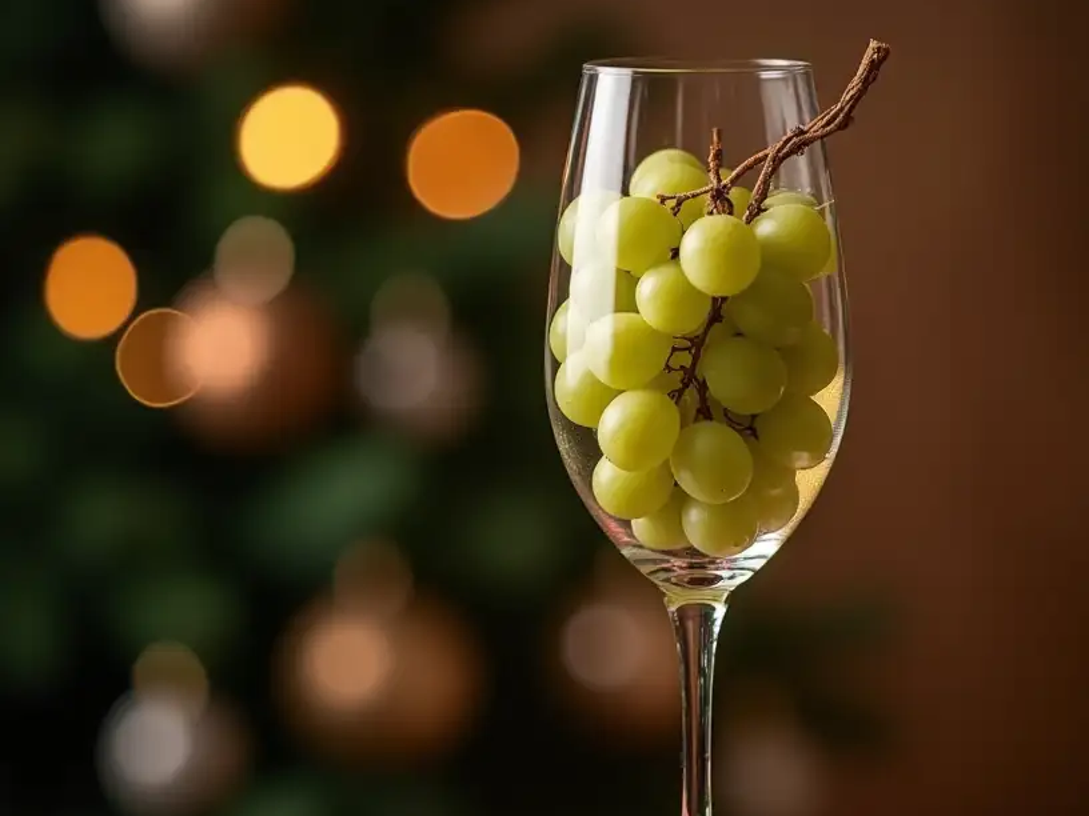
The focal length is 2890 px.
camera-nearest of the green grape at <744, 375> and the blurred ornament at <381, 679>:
The green grape
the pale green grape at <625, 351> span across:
21 mm
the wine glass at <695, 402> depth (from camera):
714 mm
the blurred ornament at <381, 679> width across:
73 mm
